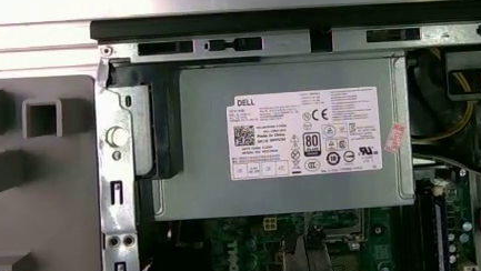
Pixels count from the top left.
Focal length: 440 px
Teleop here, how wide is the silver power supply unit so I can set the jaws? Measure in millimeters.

Maybe 77 mm.

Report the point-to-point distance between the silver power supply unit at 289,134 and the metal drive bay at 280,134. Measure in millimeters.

Approximately 5 mm.

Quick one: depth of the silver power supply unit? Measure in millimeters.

Maybe 224 mm.

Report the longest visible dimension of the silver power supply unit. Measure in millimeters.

Looks like 114 mm.

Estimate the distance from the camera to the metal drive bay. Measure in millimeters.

Approximately 224 mm.

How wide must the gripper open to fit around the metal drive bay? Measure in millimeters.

Maybe 42 mm.

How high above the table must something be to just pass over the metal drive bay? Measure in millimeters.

Its top is 156 mm up.

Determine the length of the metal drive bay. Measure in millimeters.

It's 78 mm long.

